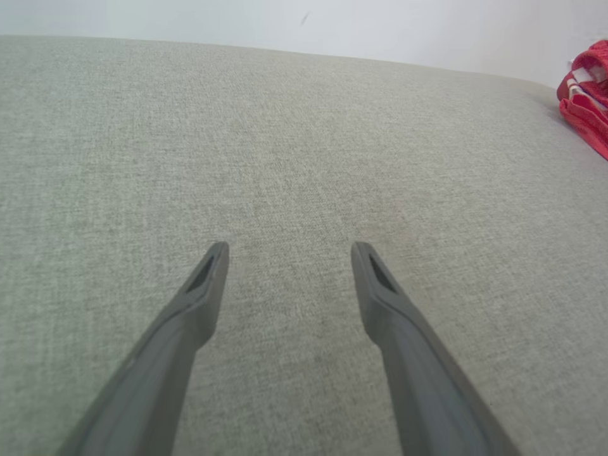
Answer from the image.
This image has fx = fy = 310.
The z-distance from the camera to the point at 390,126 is 0.207 metres.
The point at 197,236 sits 0.113 metres from the camera.
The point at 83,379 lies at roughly 0.077 metres from the camera.
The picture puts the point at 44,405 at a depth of 0.072 metres.
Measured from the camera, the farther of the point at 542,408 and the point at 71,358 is the point at 542,408.
